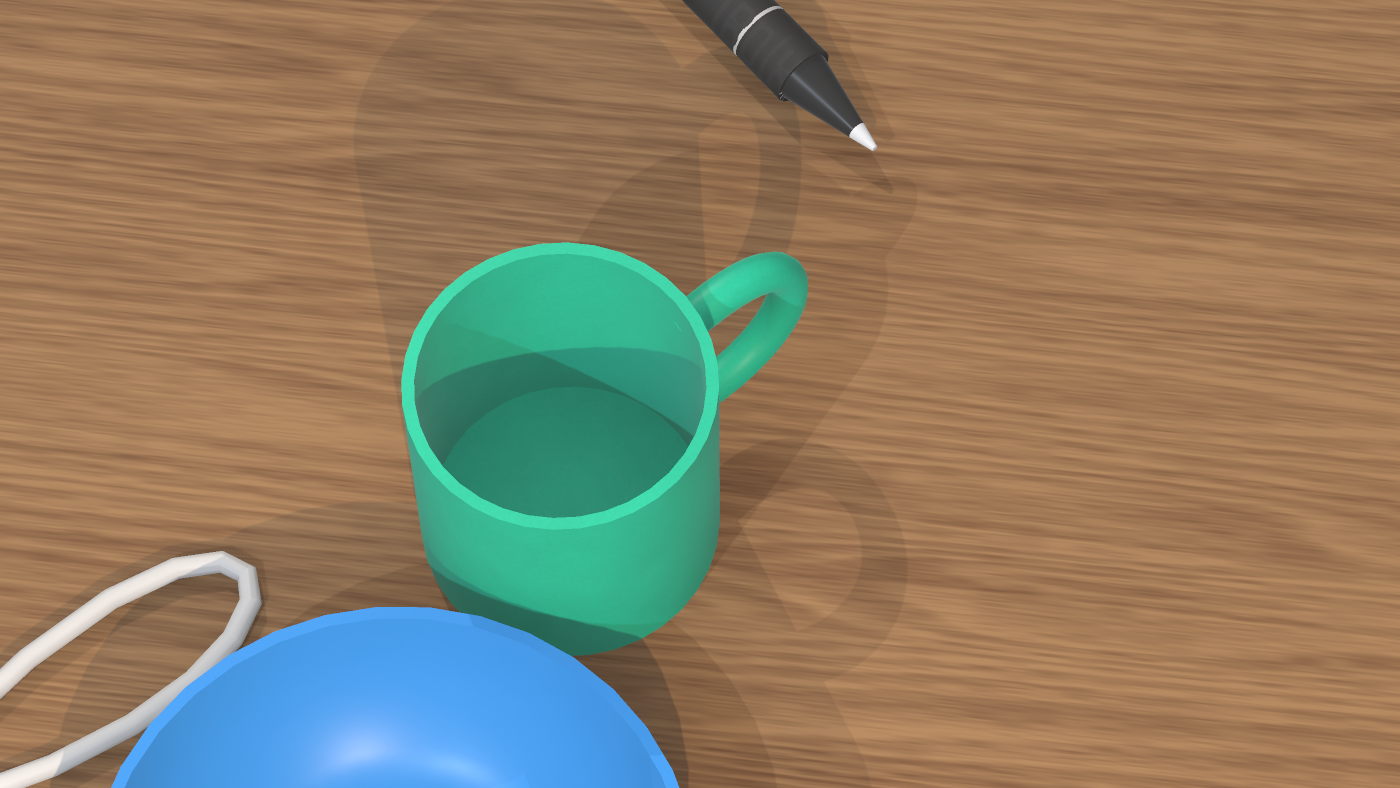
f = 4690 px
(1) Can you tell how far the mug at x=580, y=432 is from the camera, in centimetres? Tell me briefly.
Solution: Somewhere near 118.1 cm.
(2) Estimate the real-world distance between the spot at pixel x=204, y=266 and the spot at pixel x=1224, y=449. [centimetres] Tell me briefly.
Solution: Looks like 26.5 cm.
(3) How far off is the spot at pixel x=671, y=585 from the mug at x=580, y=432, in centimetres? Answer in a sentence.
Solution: I'd say 5.6 cm.
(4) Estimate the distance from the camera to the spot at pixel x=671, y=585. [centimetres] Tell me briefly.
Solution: About 114.5 cm from the camera.
